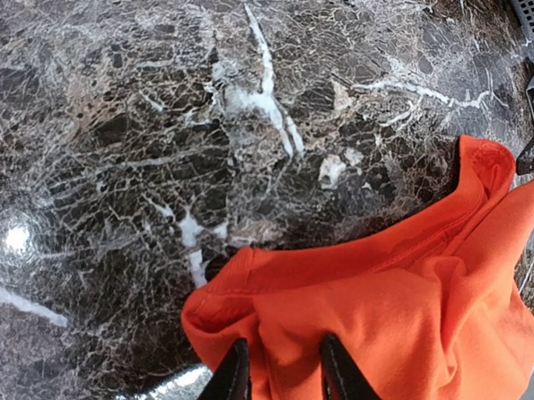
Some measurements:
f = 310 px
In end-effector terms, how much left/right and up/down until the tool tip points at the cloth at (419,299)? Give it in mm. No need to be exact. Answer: Right by 47 millimetres and up by 12 millimetres.
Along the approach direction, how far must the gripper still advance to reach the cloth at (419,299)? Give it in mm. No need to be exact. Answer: 9 millimetres.
